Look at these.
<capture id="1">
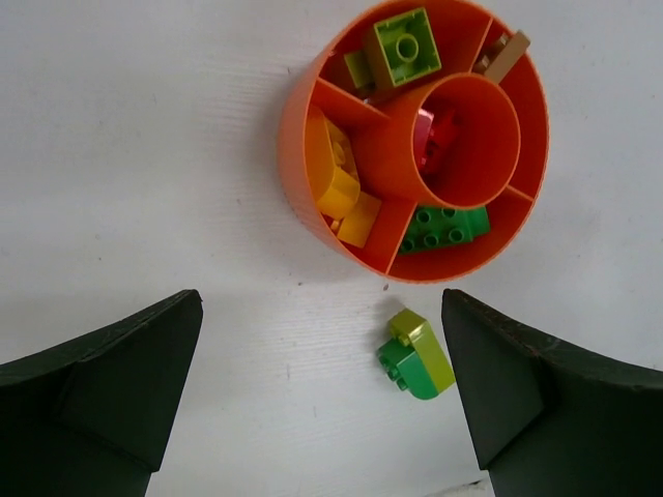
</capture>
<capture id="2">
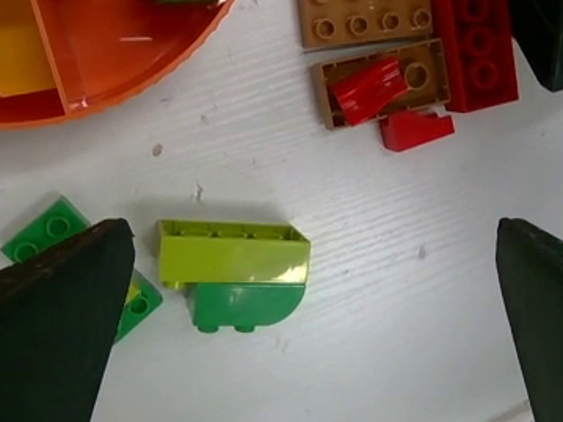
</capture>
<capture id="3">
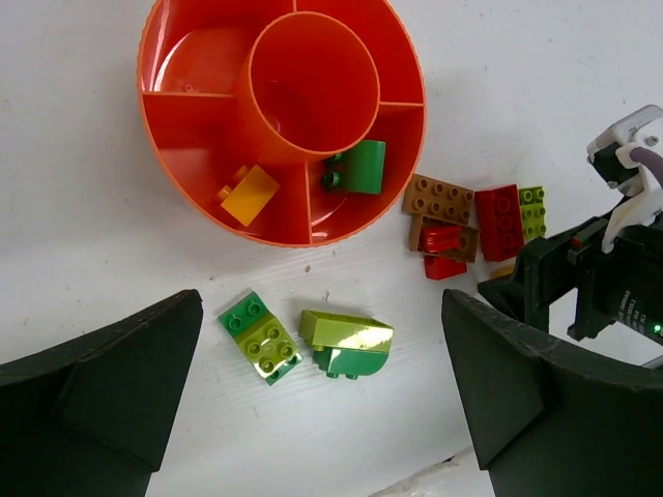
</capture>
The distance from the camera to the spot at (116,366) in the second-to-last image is 29 cm.
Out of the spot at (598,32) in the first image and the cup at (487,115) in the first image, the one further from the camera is the spot at (598,32) in the first image.
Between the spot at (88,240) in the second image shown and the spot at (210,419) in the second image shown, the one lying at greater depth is the spot at (210,419) in the second image shown.
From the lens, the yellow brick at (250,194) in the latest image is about 23 cm away.
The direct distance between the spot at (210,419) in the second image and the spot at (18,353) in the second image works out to 22 cm.
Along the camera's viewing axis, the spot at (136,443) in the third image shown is 10 cm out.
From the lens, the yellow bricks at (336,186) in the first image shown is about 21 cm away.
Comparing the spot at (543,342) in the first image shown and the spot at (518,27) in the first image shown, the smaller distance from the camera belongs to the spot at (543,342) in the first image shown.
